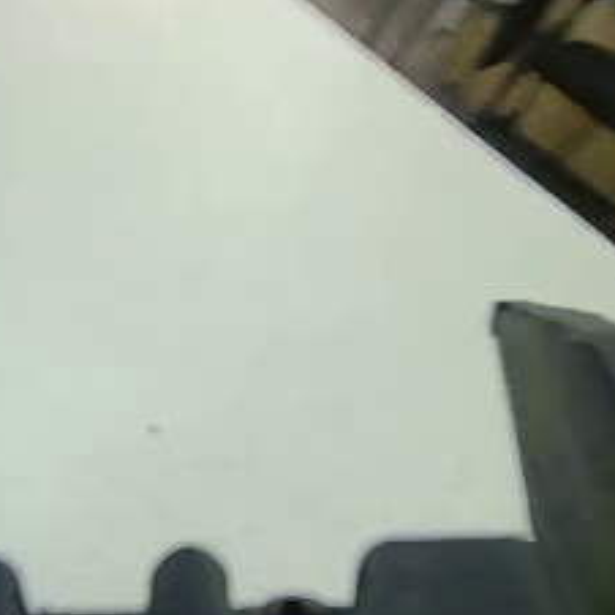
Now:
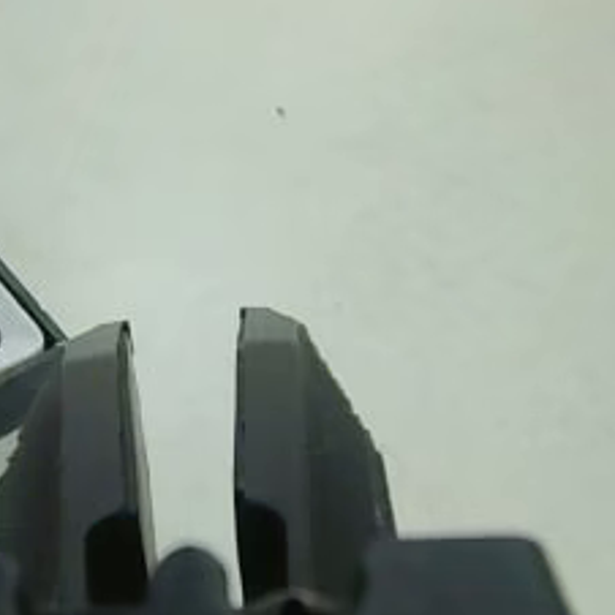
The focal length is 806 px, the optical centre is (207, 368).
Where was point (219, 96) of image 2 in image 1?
[87, 407]
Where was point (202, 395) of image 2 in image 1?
out of view
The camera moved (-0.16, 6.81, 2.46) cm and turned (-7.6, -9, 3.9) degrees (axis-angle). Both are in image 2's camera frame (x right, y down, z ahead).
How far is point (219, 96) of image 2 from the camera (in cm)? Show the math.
In image 1: (87, 407)
Lens distortion: small
Without the rotation = (87, 407) rotated by (7.6, 9, -3.9) degrees = (214, 304)
Parallax in y = 304 - 96 = 208 px
Pixels from centre = 304 - 368 = -64 px
Depth = (focal length × move down - pixels from centre × move ahead) / parallax = (806 × 6.81 - (-64) × 2.46) / 208 = (5488.86 - (-157.44)) / 208 = 5646.3 / 208 = 27.1 cm
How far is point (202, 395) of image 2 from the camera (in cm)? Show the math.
In image 1: out of view, so can't triangulate
Estimated depth ≈ 19.8 cm
